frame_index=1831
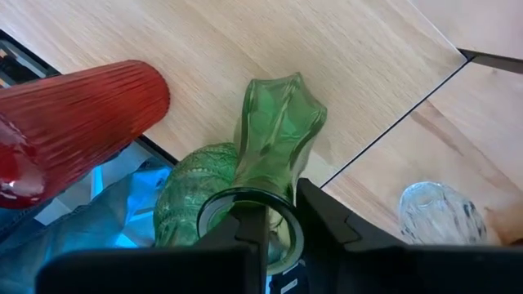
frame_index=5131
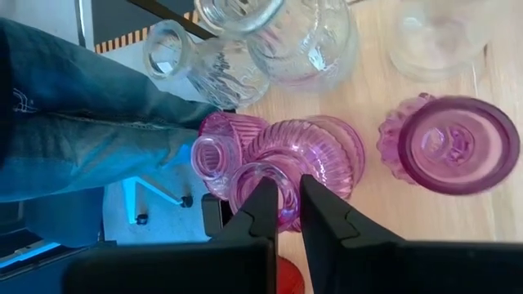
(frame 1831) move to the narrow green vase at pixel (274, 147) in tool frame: left: 0.5 cm, up: 1.4 cm, forward: 1.4 cm
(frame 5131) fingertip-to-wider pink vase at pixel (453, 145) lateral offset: right: 6.7 cm
